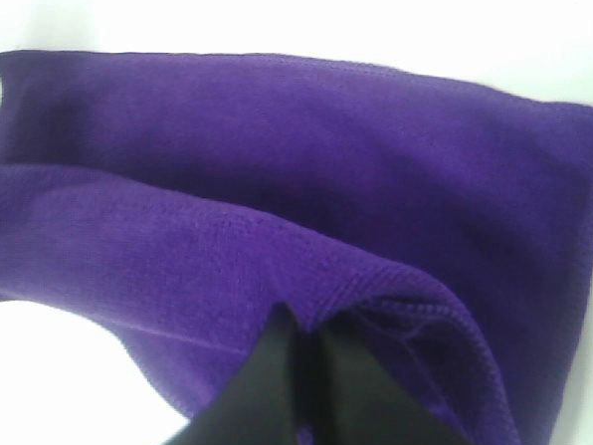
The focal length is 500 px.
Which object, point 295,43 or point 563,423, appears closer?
point 563,423

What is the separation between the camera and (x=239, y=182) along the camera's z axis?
0.201 meters

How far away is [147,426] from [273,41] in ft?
0.620

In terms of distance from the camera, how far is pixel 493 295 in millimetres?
166

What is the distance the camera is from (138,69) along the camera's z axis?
231 mm

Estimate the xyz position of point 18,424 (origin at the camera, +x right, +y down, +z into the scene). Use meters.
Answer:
(-0.157, 0.114, 0.288)

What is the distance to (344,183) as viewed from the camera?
0.186m

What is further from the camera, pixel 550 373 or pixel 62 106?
pixel 62 106

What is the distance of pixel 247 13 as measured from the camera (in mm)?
218

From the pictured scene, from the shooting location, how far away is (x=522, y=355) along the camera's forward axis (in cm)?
16.2

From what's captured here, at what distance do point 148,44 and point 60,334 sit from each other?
0.522 ft

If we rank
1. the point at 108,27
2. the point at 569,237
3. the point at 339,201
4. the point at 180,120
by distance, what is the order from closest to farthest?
1. the point at 569,237
2. the point at 339,201
3. the point at 180,120
4. the point at 108,27

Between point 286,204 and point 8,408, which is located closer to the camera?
point 286,204

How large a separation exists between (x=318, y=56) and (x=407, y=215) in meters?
0.076

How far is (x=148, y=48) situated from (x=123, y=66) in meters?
0.016

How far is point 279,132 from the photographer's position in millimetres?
197

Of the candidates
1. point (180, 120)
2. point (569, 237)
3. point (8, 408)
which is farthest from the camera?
point (8, 408)

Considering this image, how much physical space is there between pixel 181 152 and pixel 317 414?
0.458ft

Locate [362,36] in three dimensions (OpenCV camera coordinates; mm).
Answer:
(26, -73, 195)

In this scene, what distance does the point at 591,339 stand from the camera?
16.0cm

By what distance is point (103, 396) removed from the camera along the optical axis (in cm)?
25.8

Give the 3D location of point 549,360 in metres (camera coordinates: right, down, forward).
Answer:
(0.081, 0.044, 0.160)

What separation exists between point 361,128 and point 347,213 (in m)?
0.032
